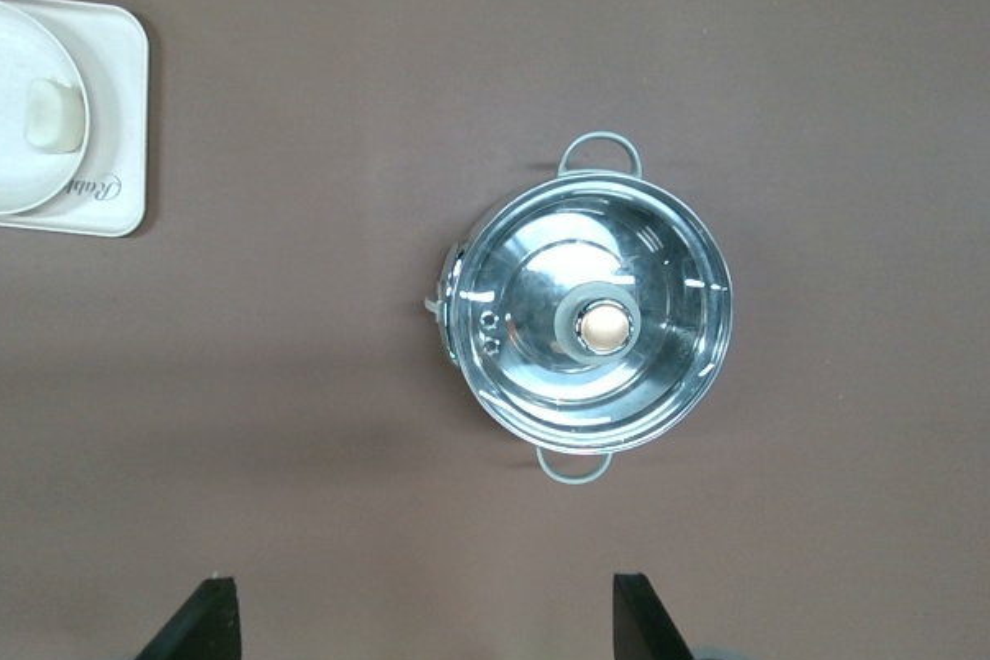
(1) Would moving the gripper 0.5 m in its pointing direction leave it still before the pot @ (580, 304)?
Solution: no
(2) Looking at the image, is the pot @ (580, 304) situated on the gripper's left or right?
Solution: right
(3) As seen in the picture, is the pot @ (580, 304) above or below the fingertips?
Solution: above
